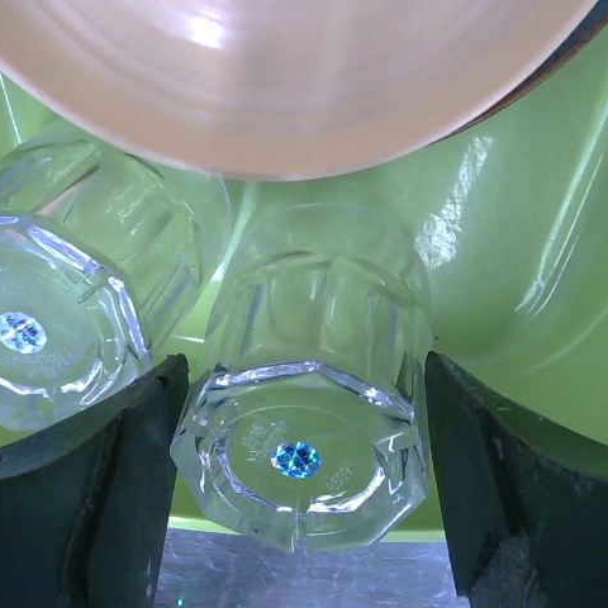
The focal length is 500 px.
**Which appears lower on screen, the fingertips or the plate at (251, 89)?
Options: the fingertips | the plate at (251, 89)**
the fingertips

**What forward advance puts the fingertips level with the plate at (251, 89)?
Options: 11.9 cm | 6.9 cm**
6.9 cm

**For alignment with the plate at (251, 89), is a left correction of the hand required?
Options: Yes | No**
Yes

